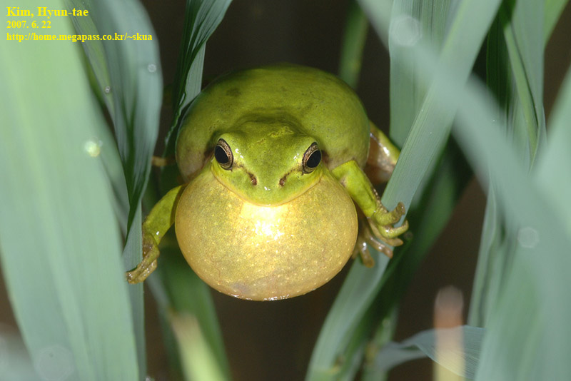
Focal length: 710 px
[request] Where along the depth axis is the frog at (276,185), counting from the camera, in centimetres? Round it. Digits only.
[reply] 8
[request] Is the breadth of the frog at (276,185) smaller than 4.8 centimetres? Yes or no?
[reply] Yes.
